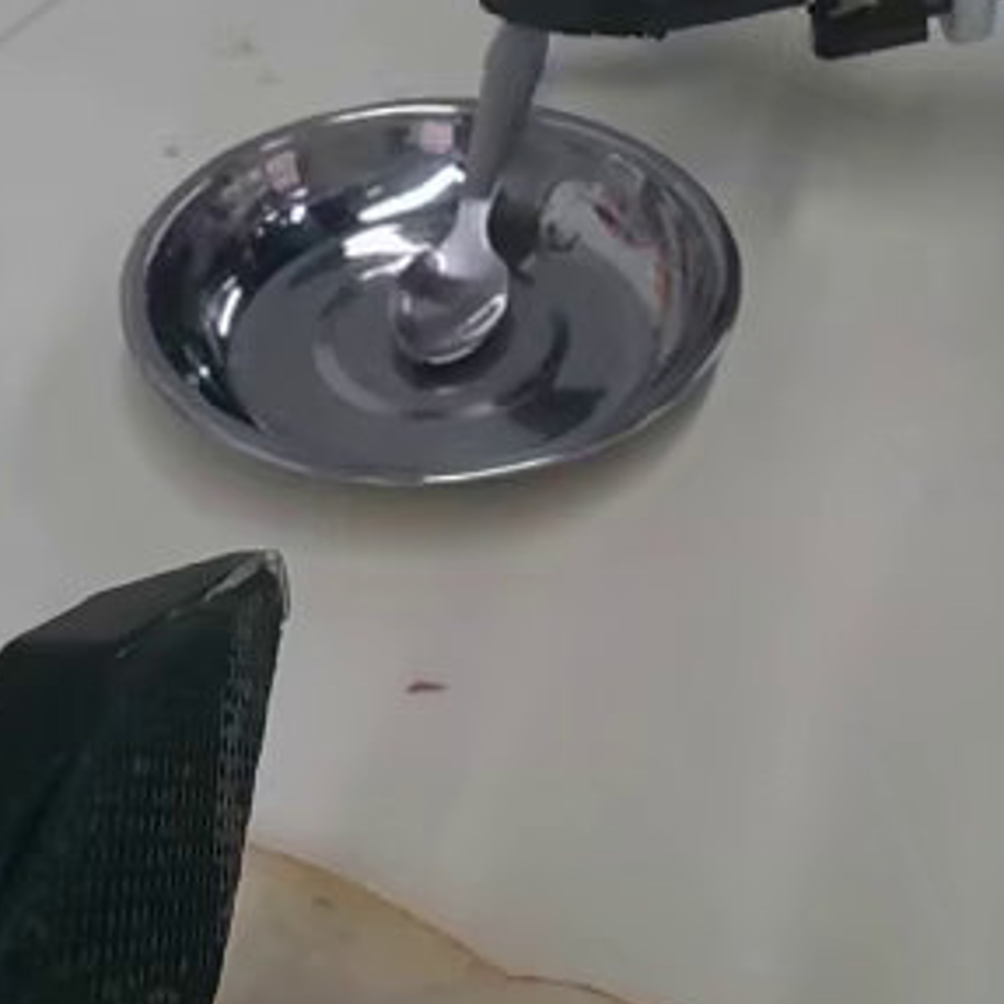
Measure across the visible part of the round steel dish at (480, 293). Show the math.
Actual size ≈ 13.6 cm
Edges: (124, 293), (736, 293)
Apparent size = 736 − 124 = 612 px
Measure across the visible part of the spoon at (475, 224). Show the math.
Actual size ≈ 8.3 cm
Edges: (428, 366), (540, 31)
Apparent size = √((540 − 428)² + (366 − 31)²) = 353 px
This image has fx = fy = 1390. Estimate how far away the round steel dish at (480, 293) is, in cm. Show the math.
Depth = focal length × actual size ÷ apparent size = 1390 × 13.6 ÷ 612 = 30.9 cm
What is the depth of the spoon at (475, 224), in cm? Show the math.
Depth = focal length × actual size ÷ apparent size = 1390 × 8.3 ÷ 353 = 32.7 cm
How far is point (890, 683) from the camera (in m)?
0.27
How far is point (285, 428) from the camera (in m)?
0.30
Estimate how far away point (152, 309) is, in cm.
30.8
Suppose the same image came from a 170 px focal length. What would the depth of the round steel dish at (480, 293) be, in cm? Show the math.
Depth = focal length × actual size ÷ apparent size = 170 × 13.6 ÷ 612 = 3.8 cm
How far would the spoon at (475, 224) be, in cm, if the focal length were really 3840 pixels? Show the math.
Depth = focal length × actual size ÷ apparent size = 3840 × 8.3 ÷ 353 = 90.3 cm
